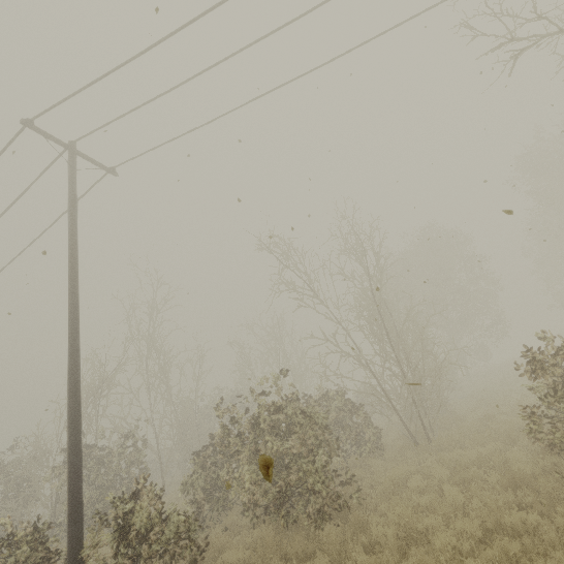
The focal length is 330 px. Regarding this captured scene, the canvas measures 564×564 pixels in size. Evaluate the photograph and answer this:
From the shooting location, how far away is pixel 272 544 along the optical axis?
7.41 m

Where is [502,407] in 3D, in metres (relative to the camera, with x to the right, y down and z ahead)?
(9.67, 5.47, 14.26)

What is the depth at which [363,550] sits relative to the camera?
6564 mm

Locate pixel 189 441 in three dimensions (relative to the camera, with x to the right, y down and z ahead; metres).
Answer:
(-5.66, 9.85, 21.31)

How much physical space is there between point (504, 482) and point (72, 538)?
872cm

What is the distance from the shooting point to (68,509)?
7126mm

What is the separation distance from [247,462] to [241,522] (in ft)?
8.02

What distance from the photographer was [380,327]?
1435 centimetres

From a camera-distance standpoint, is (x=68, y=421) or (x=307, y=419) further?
(x=307, y=419)

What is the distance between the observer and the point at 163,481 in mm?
19933

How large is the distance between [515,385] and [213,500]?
1816 centimetres

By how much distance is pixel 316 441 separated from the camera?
8.90m

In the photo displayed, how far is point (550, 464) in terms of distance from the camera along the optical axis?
6.93 metres

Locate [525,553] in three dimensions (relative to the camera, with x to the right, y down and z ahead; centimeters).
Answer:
(359, 398, 488)

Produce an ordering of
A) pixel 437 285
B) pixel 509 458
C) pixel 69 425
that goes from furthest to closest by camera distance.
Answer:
pixel 437 285, pixel 509 458, pixel 69 425

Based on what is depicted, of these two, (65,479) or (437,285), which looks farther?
(437,285)

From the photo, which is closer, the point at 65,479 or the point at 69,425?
the point at 69,425

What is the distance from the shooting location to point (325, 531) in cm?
732

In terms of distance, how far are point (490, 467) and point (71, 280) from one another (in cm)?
1164

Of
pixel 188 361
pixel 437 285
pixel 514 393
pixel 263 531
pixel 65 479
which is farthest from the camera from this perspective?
pixel 437 285

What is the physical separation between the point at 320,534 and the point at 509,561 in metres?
3.80

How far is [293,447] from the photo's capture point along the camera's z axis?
929 cm
